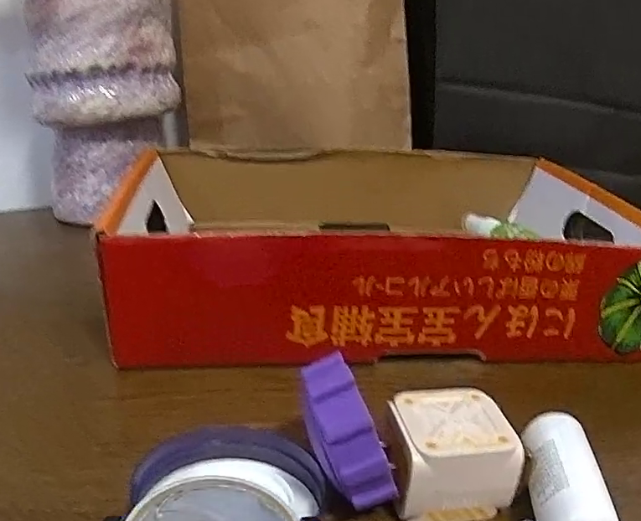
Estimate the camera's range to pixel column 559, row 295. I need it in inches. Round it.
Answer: 12 inches.
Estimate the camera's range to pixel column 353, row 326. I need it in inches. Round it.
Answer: 12 inches.
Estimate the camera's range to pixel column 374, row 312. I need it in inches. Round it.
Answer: 12 inches.
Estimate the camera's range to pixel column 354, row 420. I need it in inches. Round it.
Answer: 8 inches.
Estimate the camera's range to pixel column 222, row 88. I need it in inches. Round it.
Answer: 22 inches.
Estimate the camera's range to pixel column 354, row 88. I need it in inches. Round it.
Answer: 22 inches.
